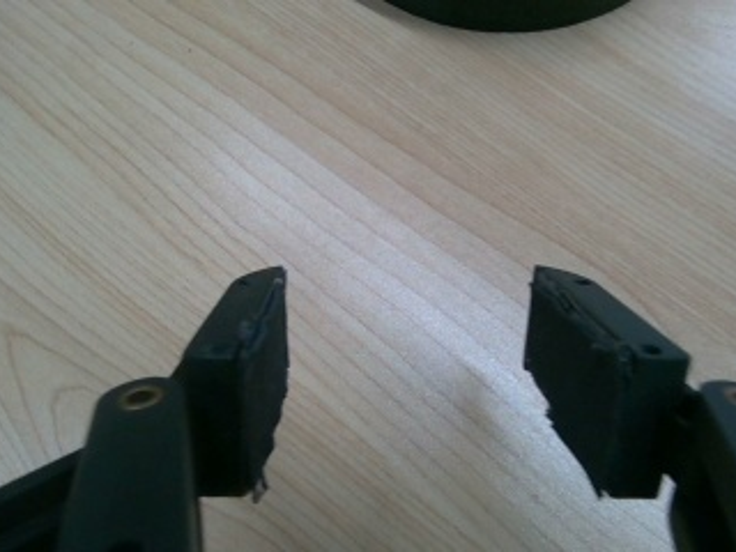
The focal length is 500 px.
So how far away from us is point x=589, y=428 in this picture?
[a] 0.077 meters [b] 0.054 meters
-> [a]
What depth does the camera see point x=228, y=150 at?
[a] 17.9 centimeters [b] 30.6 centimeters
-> [a]
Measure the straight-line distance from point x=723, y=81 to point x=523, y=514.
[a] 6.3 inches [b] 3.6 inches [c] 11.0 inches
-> [a]
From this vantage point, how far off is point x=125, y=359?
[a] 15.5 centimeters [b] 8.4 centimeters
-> [a]
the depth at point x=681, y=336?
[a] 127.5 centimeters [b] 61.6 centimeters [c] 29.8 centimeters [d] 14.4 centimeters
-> [d]
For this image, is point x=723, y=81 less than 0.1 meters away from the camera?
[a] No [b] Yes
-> [a]
